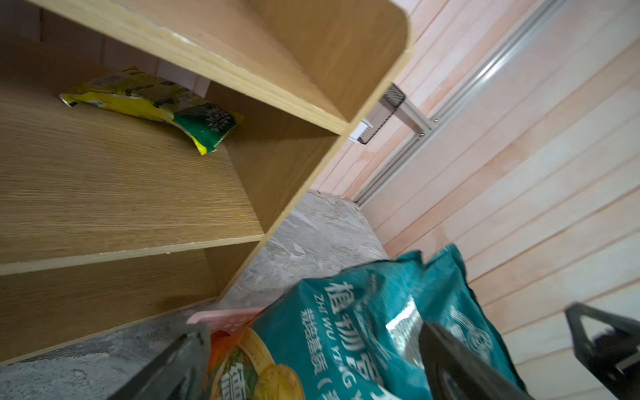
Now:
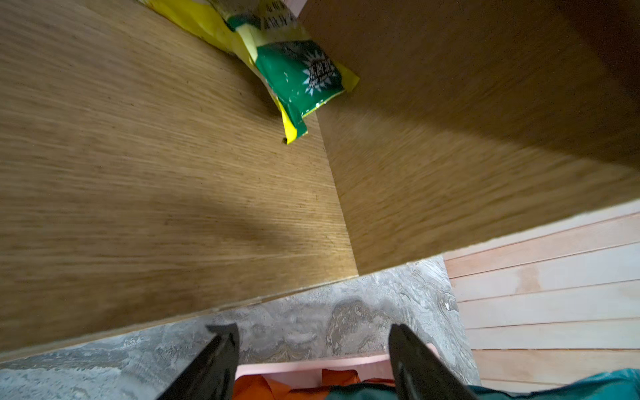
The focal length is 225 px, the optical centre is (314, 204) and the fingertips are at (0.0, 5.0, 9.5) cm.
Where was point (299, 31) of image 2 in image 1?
[199, 99]
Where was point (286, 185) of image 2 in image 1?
[206, 190]
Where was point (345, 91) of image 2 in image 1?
[238, 124]
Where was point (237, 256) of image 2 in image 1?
[177, 224]
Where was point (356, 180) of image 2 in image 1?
[253, 180]
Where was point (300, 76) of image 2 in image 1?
[205, 122]
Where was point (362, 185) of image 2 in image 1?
[256, 181]
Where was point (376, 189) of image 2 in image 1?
[261, 180]
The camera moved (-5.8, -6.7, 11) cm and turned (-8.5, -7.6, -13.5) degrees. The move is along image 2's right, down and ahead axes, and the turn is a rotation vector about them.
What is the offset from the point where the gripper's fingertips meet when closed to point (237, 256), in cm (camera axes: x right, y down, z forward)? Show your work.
In image 1: (177, 224)
Lens distortion: small
With the camera's turn undone = (177, 224) rotated by (8.5, 7.6, 13.5) degrees = (217, 163)
Shift in y = 163 - 256 = -93 px
Pixels from centre = 163 - 204 = -41 px
Depth = (focal length * move down - pixels from centre * move ahead) / shift = (225 * (-6.7) - (-41) * 11) / (-93) = (-1507.5 - (-451)) / (-93) = -1056.5 / (-93) = 11.4 cm
Right of the camera = (x - centre x) * depth / focal length = (237 - 314) * 11.4 / 225 = -3.9 cm
Down from the camera = (y - centre y) * depth / focal length = (256 - 204) * 11.4 / 225 = 2.6 cm
Offset = (right, down, depth) - fingertips = (-3.9, 2.6, 11.4) - (0.0, 5.0, 9.5) = (-3.9, -2.4, 1.9) cm
If I closed now, would that point be between the fingertips? no
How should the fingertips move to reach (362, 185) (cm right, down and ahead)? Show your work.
In image 1: (256, 181)
Lens distortion: small
With the camera's turn undone = (256, 181) rotated by (8.5, 7.6, 13.5) degrees = (296, 138)
Shift in x = 296 - 362 = -66 px
Pixels from centre = 296 - 314 = -18 px
Depth = (focal length * move right - pixels from centre * move ahead) / shift = (225 * (-5.8) - (-18) * 11) / (-66) = (-1305 - (-198)) / (-66) = -1107 / (-66) = 16.8 cm
Right of the camera = (x - centre x) * depth / focal length = (362 - 314) * 16.8 / 225 = 3.6 cm
Down from the camera = (y - centre y) * depth / focal length = (185 - 204) * 16.8 / 225 = -1.4 cm
Offset = (right, down, depth) - fingertips = (3.6, -1.4, 16.8) - (0.0, 5.0, 9.5) = (3.6, -6.4, 7.3) cm
If I closed now, would that point be between the fingertips? no
